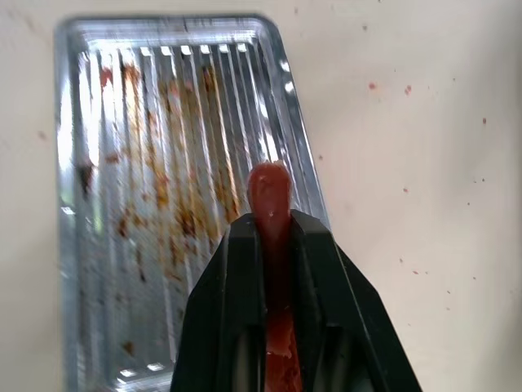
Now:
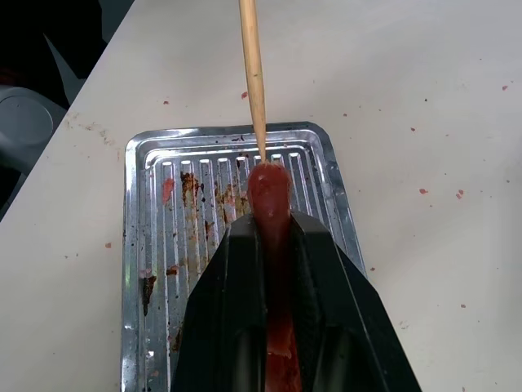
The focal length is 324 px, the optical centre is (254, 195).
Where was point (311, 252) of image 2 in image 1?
on the gripper
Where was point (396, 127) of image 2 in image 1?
[348, 28]
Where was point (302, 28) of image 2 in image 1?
out of view
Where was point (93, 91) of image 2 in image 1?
out of view
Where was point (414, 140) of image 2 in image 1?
[366, 42]
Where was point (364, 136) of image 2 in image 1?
[315, 35]
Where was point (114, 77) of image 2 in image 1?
out of view
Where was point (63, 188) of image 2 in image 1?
out of view
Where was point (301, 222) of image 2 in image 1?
on the gripper
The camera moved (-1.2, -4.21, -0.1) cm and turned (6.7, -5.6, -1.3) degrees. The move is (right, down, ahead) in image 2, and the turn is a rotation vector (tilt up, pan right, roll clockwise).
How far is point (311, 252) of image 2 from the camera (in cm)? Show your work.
Match in image 1: it moves with the camera, so can't triangulate
Depth ≈ 7.0 cm
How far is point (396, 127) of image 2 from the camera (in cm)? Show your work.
Match in image 1: (348, 28)
Lens distortion: small
Corrected for the turn = (348, 28) rotated by (-6.7, 5.6, 1.3) degrees = (381, 71)
Parallax in y = 71 - 127 = -56 px
Pixels from centre = 71 - 195 = -124 px
Depth = (focal length × move down - pixels from centre × move ahead) / parallax = (324 × (-4.21) - (-124) × (-0.1)) / (-56) = (-1364.04 - 12.4) / (-56) = -1376.44 / (-56) = 24.6 cm
